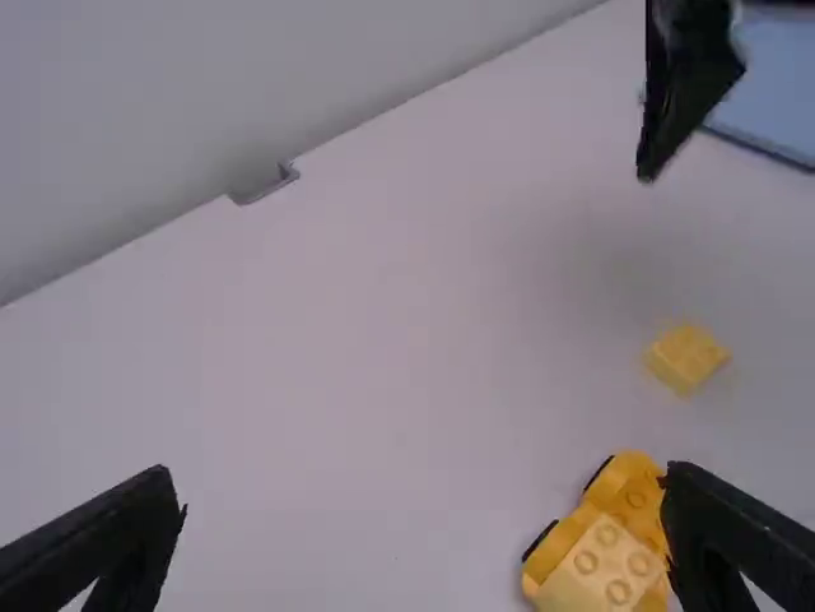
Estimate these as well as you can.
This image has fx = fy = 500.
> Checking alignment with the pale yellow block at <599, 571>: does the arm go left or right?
That's right.
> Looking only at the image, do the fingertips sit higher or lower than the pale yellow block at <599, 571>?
The fingertips are higher in the image.
